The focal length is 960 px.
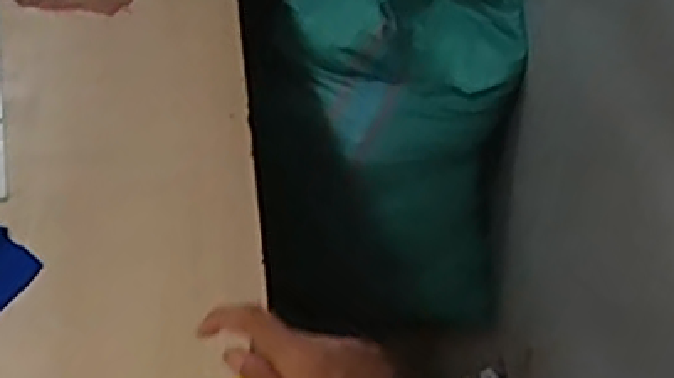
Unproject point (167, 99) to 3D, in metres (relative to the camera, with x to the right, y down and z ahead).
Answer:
(-0.208, -0.109, 1.173)

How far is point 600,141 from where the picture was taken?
1.749m

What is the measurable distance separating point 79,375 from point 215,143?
1.119 feet

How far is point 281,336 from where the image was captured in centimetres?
59.6

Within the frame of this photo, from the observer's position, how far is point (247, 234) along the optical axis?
1025 mm

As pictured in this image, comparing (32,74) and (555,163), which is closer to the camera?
(32,74)

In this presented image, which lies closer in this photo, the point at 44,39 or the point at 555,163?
the point at 44,39

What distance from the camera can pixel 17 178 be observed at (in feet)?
3.399

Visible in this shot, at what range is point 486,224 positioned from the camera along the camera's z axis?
1.918m

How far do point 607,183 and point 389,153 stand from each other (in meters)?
0.401

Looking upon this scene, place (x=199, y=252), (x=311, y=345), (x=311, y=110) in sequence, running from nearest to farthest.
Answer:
(x=311, y=345) → (x=199, y=252) → (x=311, y=110)

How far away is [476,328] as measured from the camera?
6.308 ft

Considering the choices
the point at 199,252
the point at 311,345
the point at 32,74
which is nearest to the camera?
the point at 311,345

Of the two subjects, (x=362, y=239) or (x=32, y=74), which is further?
(x=362, y=239)

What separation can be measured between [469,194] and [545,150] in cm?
16.8

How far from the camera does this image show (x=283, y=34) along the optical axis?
176.3 cm

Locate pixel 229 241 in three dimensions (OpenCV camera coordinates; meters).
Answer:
(-0.114, 0.055, 1.022)

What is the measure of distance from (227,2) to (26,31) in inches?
10.93

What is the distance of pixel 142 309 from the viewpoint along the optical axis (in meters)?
0.952

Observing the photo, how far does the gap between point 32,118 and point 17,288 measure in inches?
10.88

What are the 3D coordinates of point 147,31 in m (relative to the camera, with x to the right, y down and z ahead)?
(-0.254, -0.212, 1.276)

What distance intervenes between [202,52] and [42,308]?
1.456 ft

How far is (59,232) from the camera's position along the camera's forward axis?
990 millimetres
